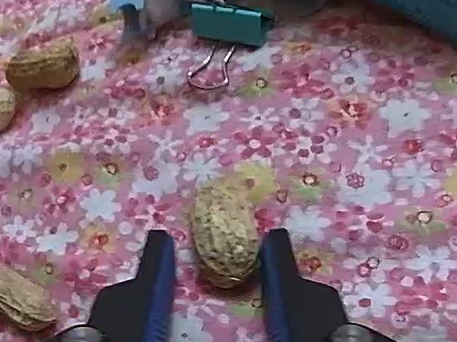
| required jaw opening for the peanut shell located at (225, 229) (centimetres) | 1.6 |
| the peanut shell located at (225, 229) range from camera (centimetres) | 11.9 |
